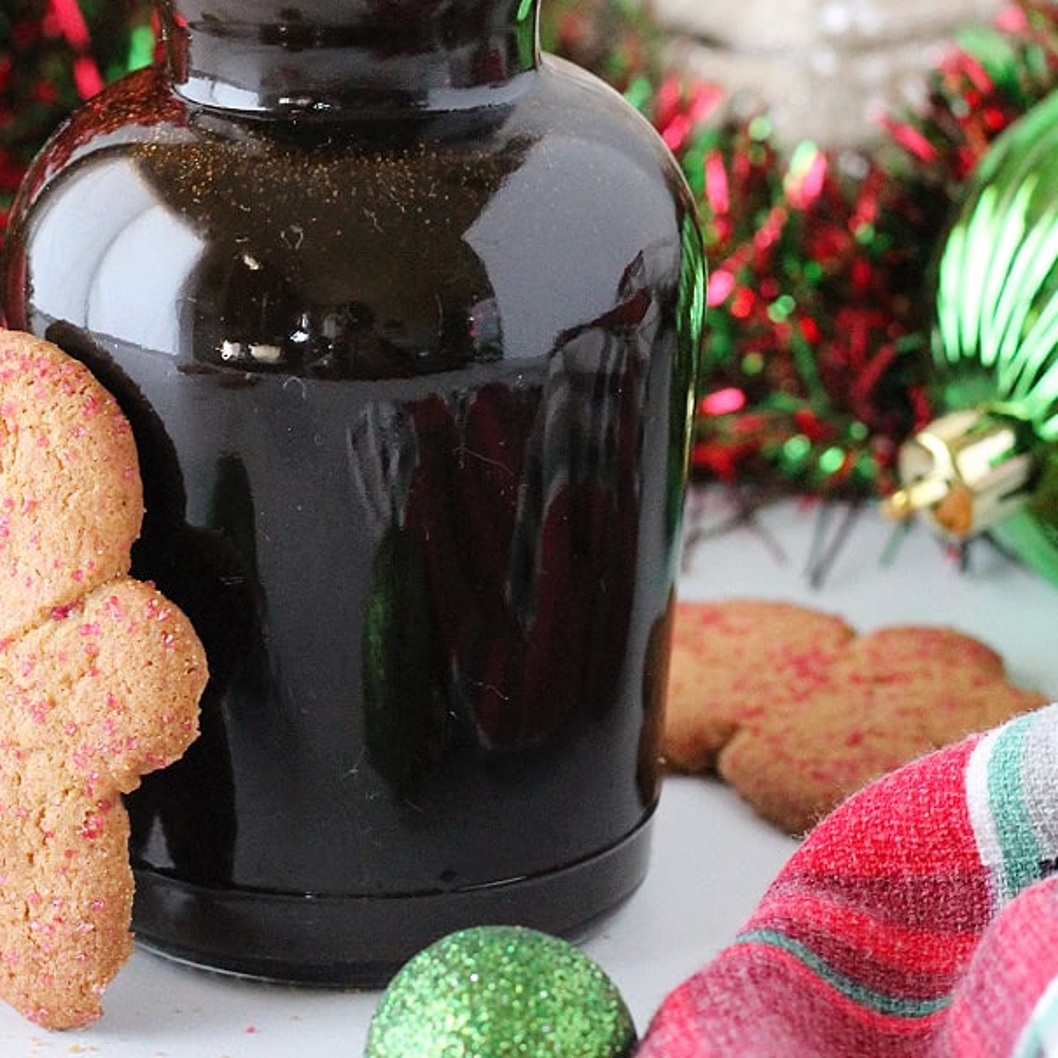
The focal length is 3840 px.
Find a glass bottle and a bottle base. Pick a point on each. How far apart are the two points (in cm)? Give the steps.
Glass bottle: at (378, 167), depth ≈ 41.1 cm
Bottle base: at (366, 918), depth ≈ 41.6 cm
Offset across the image ≈ 8.2 cm
Depth offset = 41.6 − 41.1 = 0.5 cm
Distance = √(offset across the image² + depth offset²) = √(8.2² + 0.5²) = 8.2 cm
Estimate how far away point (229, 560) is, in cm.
41.1
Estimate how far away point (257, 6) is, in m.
0.411
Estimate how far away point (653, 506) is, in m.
0.426
